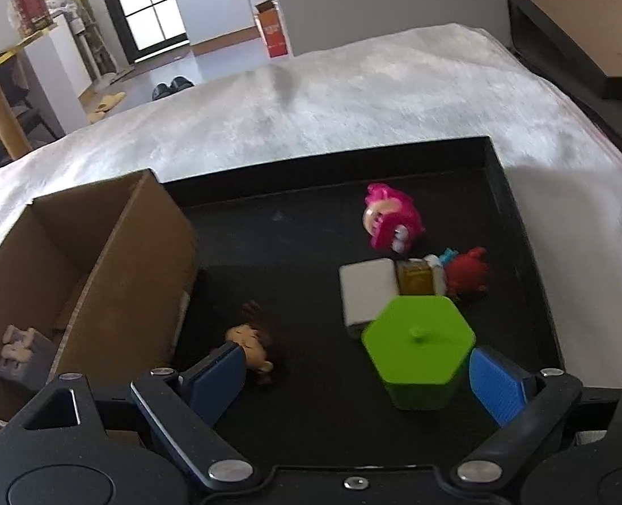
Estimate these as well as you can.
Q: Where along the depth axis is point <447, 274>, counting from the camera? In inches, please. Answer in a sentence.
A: Point <447, 274> lies at roughly 9.7 in from the camera.
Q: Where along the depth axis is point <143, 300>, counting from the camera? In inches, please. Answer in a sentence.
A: Point <143, 300> lies at roughly 9.7 in from the camera.
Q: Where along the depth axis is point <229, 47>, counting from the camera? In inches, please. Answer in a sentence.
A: Point <229, 47> lies at roughly 97.3 in from the camera.
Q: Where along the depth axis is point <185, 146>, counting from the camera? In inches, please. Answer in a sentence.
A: Point <185, 146> lies at roughly 21.5 in from the camera.
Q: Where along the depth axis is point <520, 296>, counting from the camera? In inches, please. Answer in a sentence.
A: Point <520, 296> lies at roughly 9.7 in from the camera.
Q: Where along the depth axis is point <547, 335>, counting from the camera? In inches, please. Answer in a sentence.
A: Point <547, 335> lies at roughly 7.9 in from the camera.
